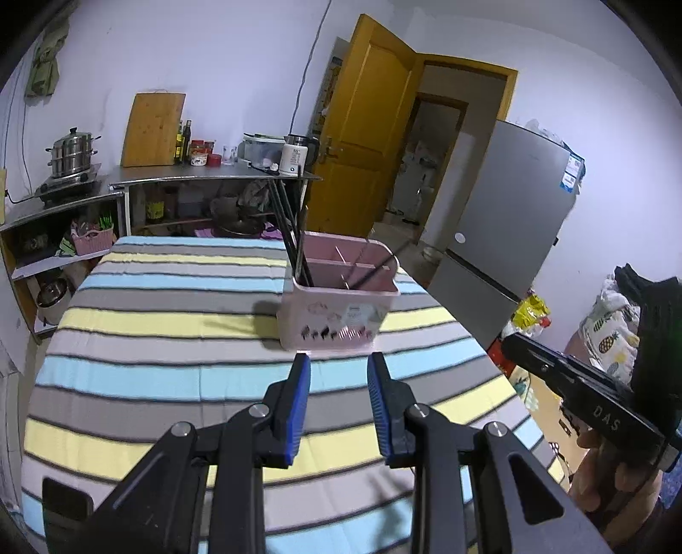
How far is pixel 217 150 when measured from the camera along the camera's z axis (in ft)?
4.369

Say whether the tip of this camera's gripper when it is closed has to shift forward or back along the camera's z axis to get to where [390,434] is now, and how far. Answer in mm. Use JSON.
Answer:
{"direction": "back", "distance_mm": 57}

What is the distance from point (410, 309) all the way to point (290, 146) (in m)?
1.185

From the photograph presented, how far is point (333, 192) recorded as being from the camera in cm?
175.4

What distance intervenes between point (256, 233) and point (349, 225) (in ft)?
2.952

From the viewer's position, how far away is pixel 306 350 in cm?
35.9

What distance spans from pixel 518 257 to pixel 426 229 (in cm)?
223.8

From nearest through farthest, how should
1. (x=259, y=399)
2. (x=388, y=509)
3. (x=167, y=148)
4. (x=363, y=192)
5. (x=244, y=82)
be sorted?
(x=388, y=509) → (x=259, y=399) → (x=167, y=148) → (x=244, y=82) → (x=363, y=192)

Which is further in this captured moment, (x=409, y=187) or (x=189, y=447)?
(x=409, y=187)

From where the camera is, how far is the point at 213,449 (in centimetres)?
6.3

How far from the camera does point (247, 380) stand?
0.292 m

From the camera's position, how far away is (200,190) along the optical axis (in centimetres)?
132.6

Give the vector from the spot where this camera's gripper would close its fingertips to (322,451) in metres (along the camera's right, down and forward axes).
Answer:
(-0.015, 0.135, 0.114)

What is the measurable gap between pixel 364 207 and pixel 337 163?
54.6cm

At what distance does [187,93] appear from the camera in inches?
38.33

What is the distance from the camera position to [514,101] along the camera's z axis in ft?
3.595

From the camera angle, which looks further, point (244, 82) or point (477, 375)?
point (244, 82)

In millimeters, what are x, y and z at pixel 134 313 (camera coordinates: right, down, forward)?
(-304, 31, 307)

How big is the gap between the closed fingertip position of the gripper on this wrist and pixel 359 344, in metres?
0.265

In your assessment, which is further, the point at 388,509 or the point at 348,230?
the point at 348,230

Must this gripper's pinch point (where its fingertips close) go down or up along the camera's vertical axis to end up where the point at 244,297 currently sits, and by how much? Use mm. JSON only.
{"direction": "up", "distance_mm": 28}

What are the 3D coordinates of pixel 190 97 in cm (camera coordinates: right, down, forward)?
(-83.6, -111.6, 100.4)

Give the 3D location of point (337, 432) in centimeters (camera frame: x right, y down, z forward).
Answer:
(0.0, 15.8, 26.9)

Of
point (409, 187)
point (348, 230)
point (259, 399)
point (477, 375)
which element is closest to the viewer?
point (259, 399)

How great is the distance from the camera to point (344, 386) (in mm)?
326

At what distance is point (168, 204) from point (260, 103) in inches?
34.05

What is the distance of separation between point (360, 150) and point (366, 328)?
1.695 m
